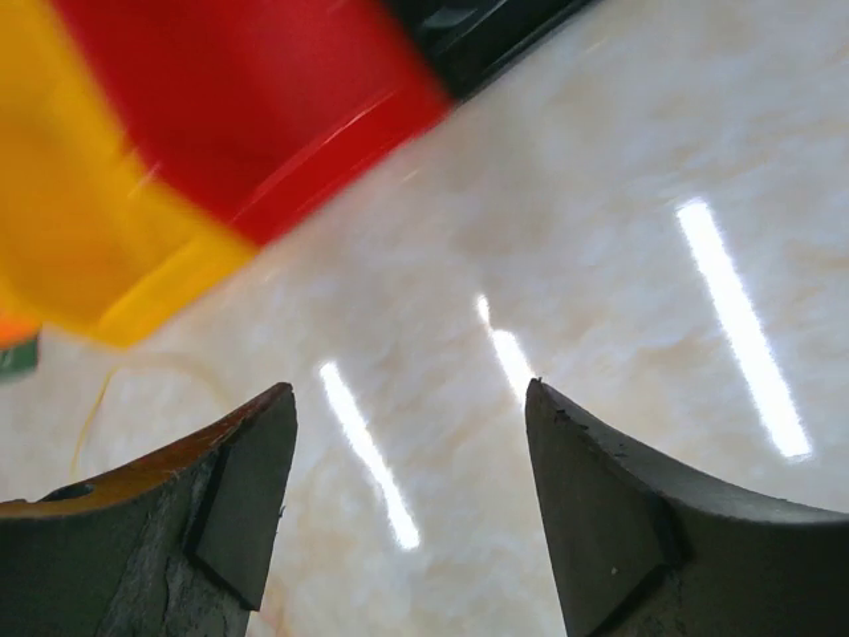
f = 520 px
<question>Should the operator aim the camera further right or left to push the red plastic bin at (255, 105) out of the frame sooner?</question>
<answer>right</answer>
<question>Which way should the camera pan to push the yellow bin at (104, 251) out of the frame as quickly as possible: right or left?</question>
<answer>right</answer>
